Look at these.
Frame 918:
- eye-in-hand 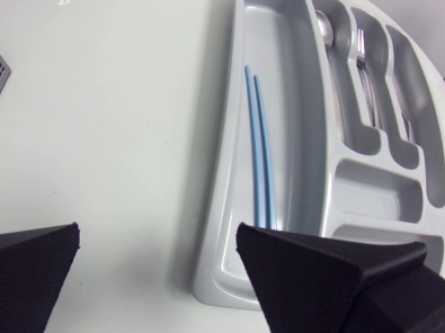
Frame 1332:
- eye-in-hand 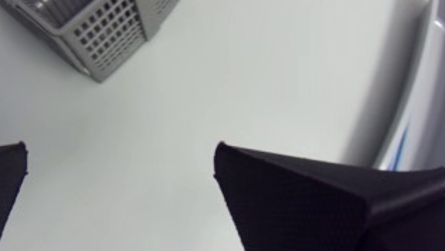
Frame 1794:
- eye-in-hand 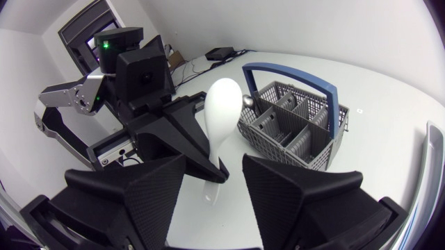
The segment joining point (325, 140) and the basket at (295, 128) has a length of 0.08 m.
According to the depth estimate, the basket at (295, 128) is 0.30 m from the camera.
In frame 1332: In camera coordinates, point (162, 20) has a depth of 0.30 m.
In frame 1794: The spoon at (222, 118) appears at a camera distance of 0.12 m.
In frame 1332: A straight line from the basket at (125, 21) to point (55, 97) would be 0.11 m long.
